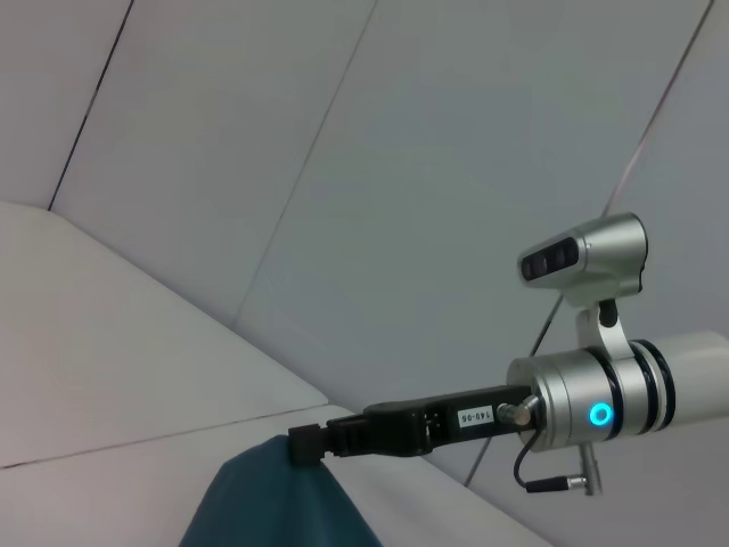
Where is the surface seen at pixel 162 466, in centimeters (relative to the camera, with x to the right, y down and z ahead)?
(-15.2, 14.7, 54.6)

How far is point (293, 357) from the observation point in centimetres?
93.3

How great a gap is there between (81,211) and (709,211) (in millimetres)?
889

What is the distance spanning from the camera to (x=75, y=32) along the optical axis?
1027mm

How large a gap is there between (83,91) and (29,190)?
0.175 m

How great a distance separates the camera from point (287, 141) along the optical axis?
955 millimetres

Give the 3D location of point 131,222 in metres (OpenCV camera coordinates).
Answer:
(-0.345, -0.085, 1.067)

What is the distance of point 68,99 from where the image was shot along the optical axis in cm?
107.0

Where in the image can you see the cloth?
(275, 506)

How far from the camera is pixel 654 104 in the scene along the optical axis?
2.454ft

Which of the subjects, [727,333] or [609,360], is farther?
[727,333]

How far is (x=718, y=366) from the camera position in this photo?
1.488 feet

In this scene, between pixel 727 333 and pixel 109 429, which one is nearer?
pixel 109 429

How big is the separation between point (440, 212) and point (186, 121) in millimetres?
426

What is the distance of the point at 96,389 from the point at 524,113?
1.800ft

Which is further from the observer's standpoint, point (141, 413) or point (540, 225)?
point (540, 225)

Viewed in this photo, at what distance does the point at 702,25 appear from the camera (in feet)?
2.403

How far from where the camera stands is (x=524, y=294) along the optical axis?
31.37 inches
